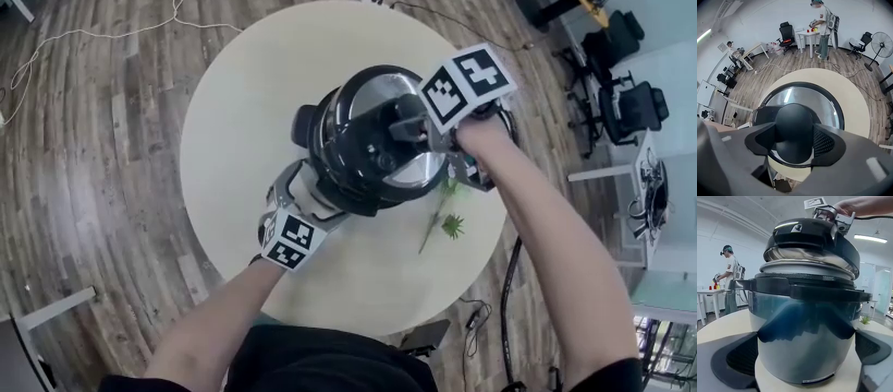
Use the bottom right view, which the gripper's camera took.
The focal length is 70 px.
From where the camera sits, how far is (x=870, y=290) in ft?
7.852

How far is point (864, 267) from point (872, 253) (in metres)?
0.957

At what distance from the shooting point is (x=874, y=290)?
2.365m

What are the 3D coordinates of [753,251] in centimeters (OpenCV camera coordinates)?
(-170.5, -169.4, 267.9)

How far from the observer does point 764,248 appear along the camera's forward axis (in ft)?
10.126

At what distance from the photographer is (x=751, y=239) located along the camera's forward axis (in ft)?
8.100

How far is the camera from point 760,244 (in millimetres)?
2872

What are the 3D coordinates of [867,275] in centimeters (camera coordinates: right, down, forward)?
(331.7, -93.6, 244.4)

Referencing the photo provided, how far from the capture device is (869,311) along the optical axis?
96.39 inches

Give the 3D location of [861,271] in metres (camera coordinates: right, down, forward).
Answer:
(3.057, -1.125, 2.589)

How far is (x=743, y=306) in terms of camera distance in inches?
105.77

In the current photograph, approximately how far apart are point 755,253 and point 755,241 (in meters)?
0.523

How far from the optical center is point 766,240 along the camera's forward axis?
10.029ft

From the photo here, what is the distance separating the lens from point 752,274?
286.4 cm

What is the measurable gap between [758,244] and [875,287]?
5706mm

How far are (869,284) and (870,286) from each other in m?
0.100
